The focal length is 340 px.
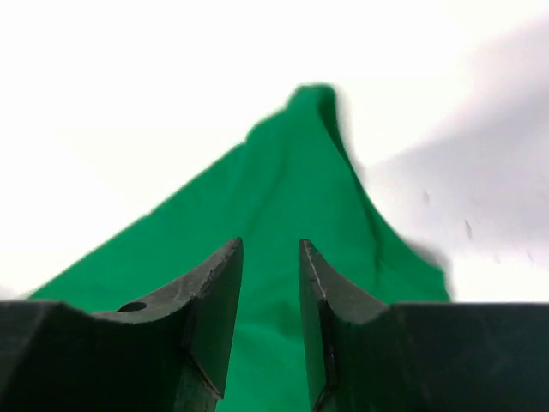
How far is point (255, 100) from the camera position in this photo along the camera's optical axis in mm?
267

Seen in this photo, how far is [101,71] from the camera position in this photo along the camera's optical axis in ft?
1.00

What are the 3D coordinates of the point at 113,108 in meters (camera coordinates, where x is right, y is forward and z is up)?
(-0.156, 0.309, 0.088)

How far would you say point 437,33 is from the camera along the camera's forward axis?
22.2 centimetres

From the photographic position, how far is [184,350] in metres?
0.06

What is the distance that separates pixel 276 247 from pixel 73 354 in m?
0.24

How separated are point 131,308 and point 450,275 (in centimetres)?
23.6

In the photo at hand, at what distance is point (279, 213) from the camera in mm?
272

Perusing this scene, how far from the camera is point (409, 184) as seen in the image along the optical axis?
0.24 m

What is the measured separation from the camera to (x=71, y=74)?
1.038 ft

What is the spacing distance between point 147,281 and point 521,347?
0.34m

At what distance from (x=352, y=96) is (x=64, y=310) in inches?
9.48

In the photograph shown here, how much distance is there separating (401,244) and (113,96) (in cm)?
28.1

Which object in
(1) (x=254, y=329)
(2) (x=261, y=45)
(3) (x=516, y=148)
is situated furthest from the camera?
(1) (x=254, y=329)

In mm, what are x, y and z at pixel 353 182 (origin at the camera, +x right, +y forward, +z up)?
(54, 254, 16)

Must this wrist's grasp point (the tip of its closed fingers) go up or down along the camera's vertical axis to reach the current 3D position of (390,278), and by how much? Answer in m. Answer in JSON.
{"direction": "down", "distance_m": 0.038}

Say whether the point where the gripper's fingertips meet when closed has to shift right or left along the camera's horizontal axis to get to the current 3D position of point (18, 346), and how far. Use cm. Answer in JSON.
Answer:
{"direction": "left", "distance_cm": 1.9}

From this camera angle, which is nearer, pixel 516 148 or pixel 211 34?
pixel 516 148

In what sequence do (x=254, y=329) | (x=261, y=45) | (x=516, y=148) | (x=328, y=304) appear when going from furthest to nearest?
(x=254, y=329) → (x=261, y=45) → (x=516, y=148) → (x=328, y=304)

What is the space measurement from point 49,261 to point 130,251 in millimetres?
119

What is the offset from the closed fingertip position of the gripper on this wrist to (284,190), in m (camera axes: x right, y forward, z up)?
(0.008, 0.117, 0.030)

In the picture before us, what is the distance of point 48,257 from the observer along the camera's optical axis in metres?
0.37

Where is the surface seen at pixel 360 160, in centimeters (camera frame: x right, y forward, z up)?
(5.9, 25.2, 3.2)

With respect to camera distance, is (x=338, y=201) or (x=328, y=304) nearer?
(x=328, y=304)

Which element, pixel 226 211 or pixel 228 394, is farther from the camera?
pixel 228 394

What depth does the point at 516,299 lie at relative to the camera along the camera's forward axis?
0.777ft

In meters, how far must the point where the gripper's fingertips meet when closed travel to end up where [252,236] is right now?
0.14
